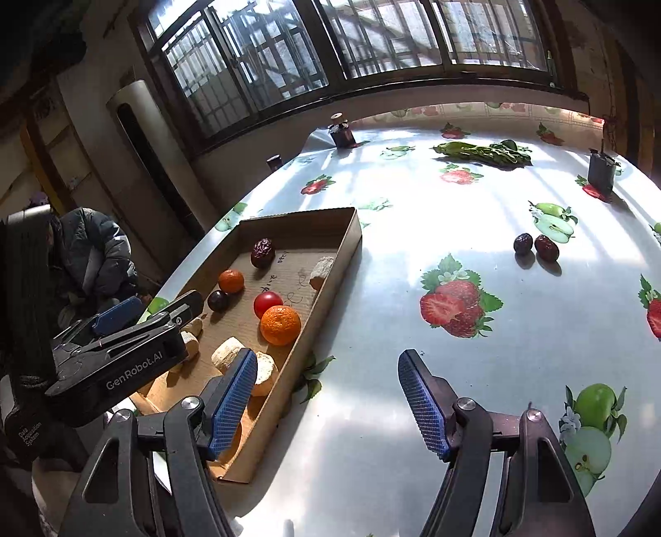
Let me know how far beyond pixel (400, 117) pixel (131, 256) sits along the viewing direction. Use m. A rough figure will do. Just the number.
0.95

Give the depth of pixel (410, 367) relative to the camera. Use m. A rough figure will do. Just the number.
0.10

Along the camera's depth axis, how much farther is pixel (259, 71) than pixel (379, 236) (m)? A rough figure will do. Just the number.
0.87

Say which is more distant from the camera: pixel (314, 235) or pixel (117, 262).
pixel (117, 262)

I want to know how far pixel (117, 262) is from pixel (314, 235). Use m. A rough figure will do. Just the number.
1.04

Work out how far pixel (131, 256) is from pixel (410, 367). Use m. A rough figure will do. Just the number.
2.10

